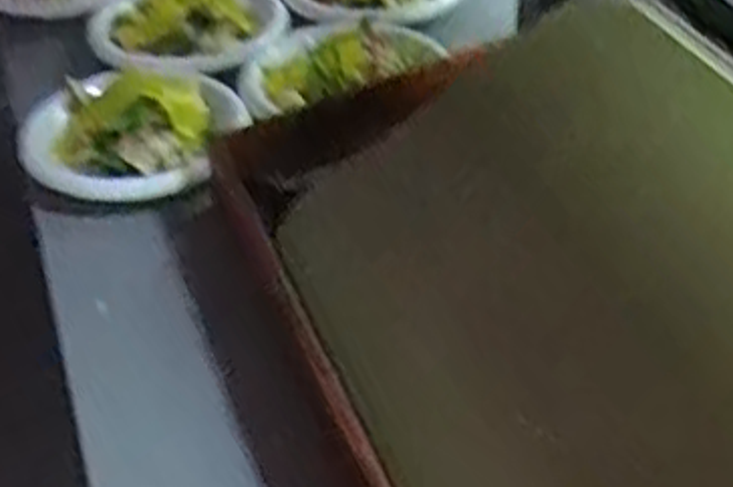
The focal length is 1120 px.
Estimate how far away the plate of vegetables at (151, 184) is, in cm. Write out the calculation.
Endpoints: (28, 114), (247, 124)
Actual size ≈ 21.0 cm
Size in pixels = sqrt((247 - 28)^2 + (124 - 114)^2) = 219 px
Distance = focal length * actual size / size in pixels = 1120 * 21.0 / 219 = 107.4 cm
